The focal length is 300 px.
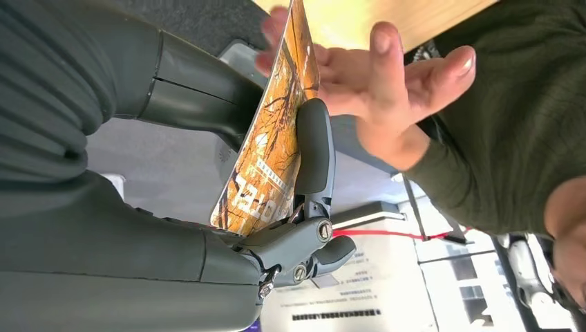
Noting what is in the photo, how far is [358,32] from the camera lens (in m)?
0.470

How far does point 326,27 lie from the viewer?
0.451m
